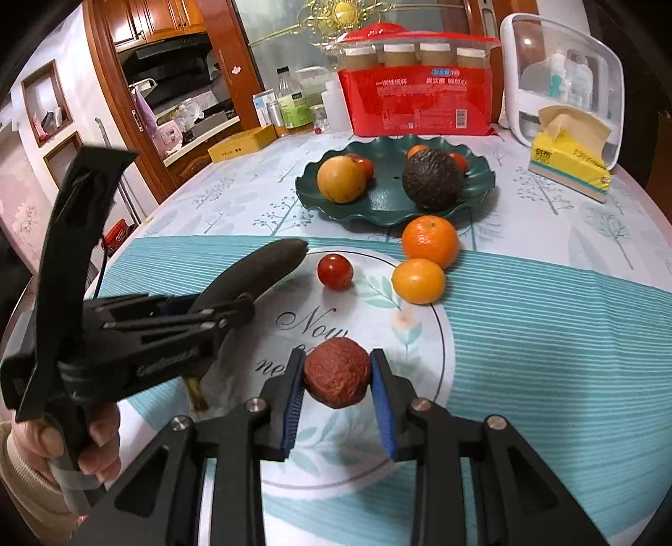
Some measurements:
Query: Pushing the white plate at (437, 336) from its right side in the image, would it travel toward the edge or the middle of the photo?
Result: the middle
Query: After setting the jaws for the large yellow-orange fruit at (342, 179) and then reaching for the wrinkled dark-red fruit at (337, 373), is the jaw gap too narrow or too wide?
Result: too wide
Query: For the longest reach from an image edge to the white plate at (437, 336), should the arm enter from the left or right edge?
Result: left
